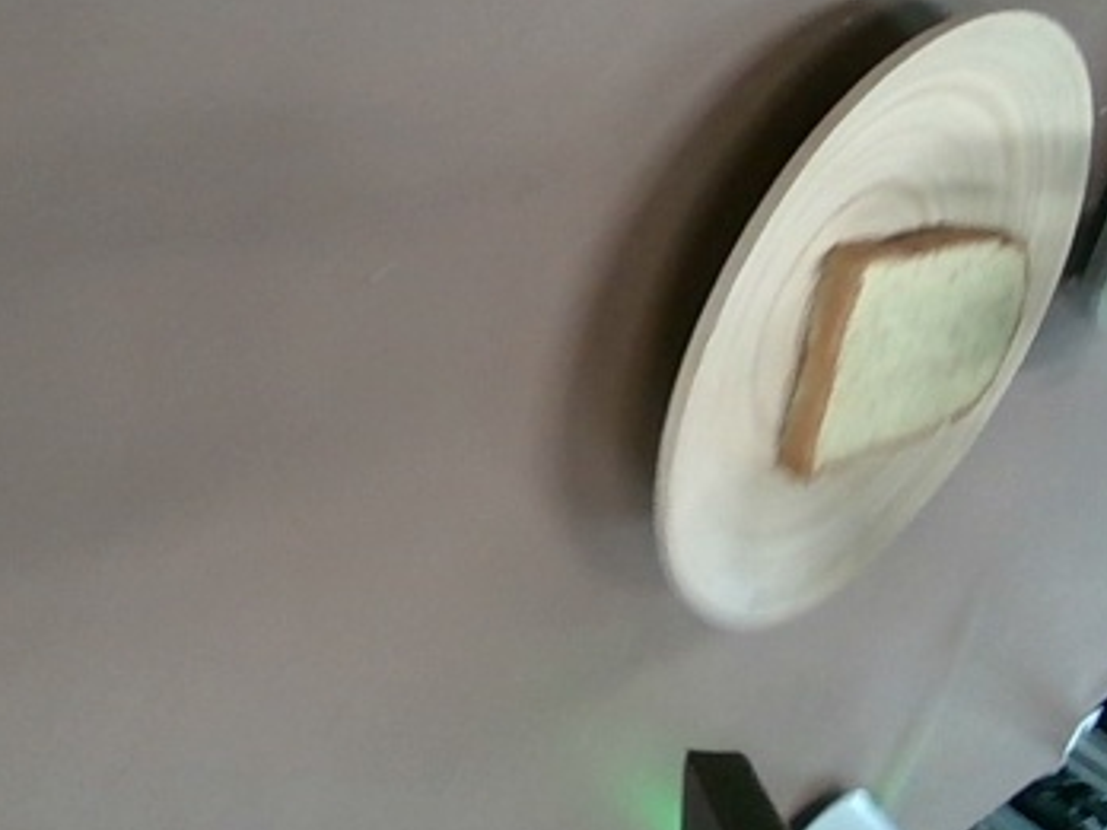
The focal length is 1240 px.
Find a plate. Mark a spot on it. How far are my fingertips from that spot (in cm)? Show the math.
Where the fingertips would meet: at (320, 823), depth: about 16.4 cm
Plate: at (971, 128), depth: about 55.6 cm
Forward = object depth - fingertip depth = 55.6 - 16.4 = 39.2 cm
Right of the fingertips: about 27.0 cm
Down from the fingertips: about -16.6 cm
Distance = sqrt(forward^2 + right^2 + down^2) = sqrt(39.2^2 + 27.0^2 + (-16.6)^2) = 50.4 cm
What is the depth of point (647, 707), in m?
0.664
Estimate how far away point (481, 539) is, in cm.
50.0
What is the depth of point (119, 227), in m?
0.332
